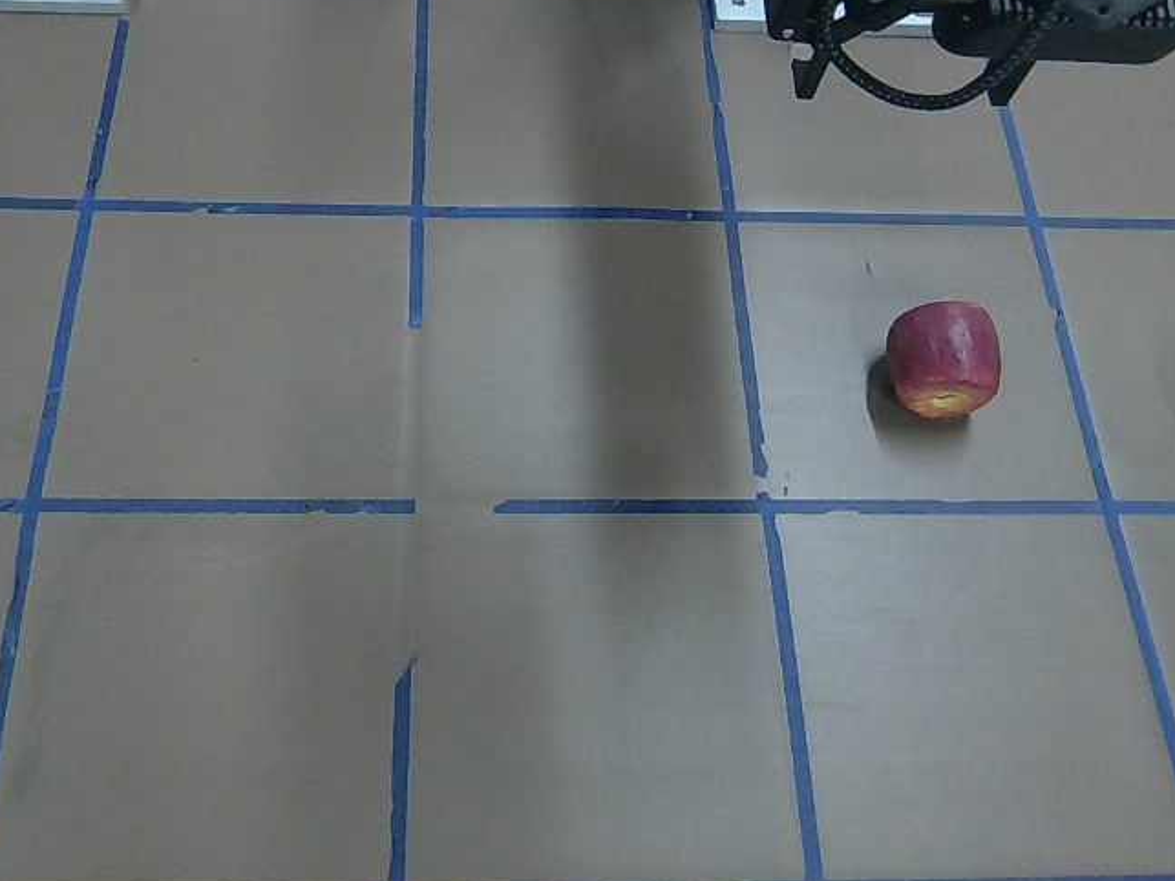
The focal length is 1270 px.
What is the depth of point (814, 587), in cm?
83.5
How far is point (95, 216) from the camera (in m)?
0.953
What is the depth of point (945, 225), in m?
0.990
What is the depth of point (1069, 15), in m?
0.415
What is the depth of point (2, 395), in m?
0.877
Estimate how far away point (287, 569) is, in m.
0.829
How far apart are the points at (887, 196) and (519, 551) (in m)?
0.412
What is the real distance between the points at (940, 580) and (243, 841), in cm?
47.0
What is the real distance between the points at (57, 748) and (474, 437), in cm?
32.4
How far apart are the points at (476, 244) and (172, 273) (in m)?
0.224
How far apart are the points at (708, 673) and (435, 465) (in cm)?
22.4
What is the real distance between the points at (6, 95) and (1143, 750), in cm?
93.4
